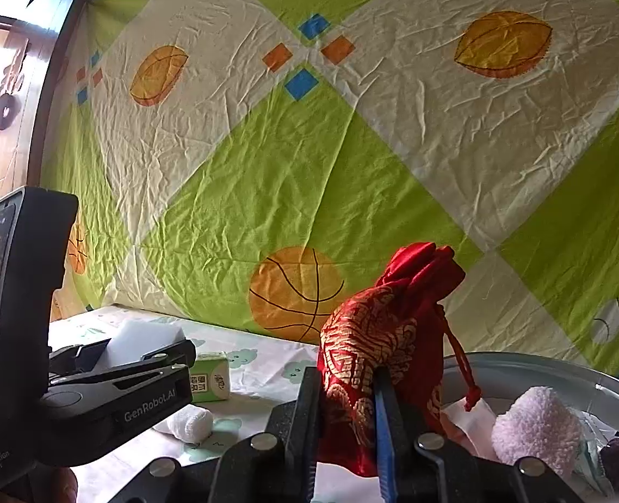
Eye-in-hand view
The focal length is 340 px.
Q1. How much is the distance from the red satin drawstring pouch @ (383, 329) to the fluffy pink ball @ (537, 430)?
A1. Somewhere around 15.3 centimeters.

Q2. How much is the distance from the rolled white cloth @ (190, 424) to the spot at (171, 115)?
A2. Somewhere around 47.9 centimeters.

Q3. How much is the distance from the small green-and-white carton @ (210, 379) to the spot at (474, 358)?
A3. Somewhere around 27.9 centimeters.

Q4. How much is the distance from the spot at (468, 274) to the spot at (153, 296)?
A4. Somewhere around 53.1 centimeters.

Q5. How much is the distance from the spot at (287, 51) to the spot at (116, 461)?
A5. Somewhere around 53.1 centimeters.

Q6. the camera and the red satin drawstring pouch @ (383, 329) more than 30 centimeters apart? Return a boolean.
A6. false

